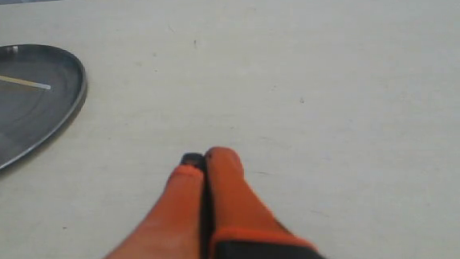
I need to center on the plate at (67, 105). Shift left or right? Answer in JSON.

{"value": "left"}

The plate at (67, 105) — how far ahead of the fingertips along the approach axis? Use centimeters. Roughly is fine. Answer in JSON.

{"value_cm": 30}

